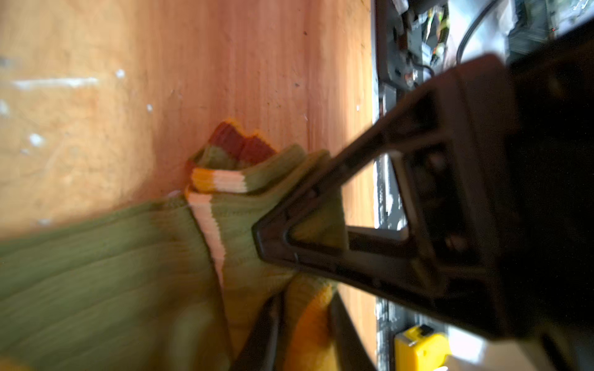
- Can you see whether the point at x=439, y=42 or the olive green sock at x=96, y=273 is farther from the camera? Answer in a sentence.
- Of the pair the point at x=439, y=42 and the olive green sock at x=96, y=273, the one farther out is the point at x=439, y=42.
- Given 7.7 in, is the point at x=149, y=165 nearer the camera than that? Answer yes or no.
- yes
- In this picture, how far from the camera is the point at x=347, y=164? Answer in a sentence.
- Along the camera's viewing axis, the point at x=347, y=164 is 2.7 in out.
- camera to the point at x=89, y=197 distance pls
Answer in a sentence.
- The depth of the point at x=89, y=197 is 3.0 in.
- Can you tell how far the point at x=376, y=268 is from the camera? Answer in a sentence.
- As far as I can tell, the point at x=376, y=268 is 2.7 in from the camera.
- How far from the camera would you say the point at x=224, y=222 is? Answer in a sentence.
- The camera's distance to the point at x=224, y=222 comes out to 3.5 in.
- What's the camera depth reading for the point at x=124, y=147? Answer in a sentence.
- The distance between the lens and the point at x=124, y=147 is 3.3 in.
